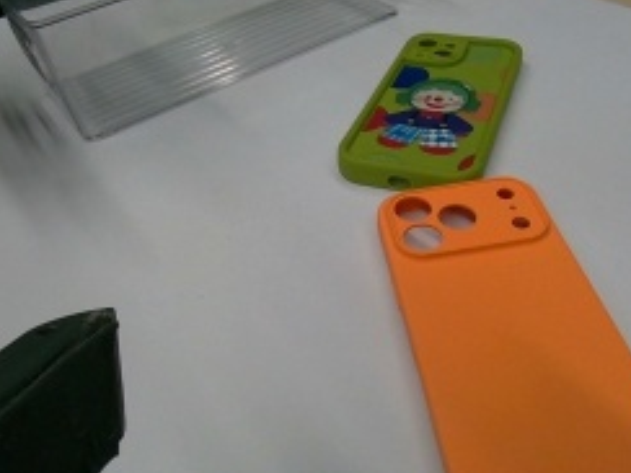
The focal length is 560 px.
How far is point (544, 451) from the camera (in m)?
0.178
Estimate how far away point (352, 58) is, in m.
0.391
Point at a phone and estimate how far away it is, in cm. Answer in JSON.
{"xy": [425, 130], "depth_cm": 30.4}
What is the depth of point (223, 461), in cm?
19.9
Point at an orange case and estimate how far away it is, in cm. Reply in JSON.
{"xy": [546, 407], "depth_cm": 18.9}
